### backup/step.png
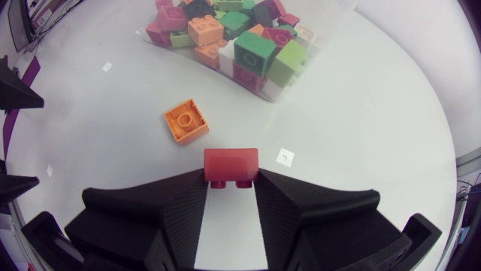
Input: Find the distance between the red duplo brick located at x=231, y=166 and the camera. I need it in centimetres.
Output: 9.4 cm
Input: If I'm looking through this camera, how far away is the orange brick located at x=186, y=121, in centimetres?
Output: 15.8 cm
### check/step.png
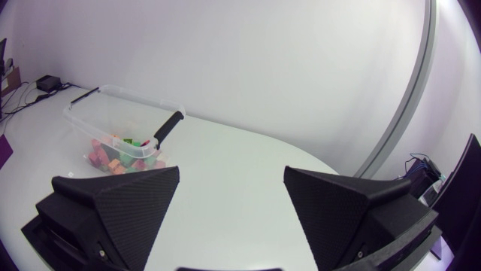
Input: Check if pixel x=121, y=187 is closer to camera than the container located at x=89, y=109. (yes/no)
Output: Yes
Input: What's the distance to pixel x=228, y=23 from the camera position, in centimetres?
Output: 51.7 cm
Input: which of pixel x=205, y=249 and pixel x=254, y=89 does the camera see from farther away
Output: Pixel x=254, y=89
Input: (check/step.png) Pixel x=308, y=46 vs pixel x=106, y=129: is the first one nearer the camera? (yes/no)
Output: No
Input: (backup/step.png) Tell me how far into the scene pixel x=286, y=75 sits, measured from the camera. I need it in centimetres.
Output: 12.8 cm
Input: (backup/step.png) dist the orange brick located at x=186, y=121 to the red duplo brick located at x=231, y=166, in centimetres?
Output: 8.2 cm
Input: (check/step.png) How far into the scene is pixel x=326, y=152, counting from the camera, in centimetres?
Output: 77.1 cm
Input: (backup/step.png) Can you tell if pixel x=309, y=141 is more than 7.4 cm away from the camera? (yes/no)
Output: Yes
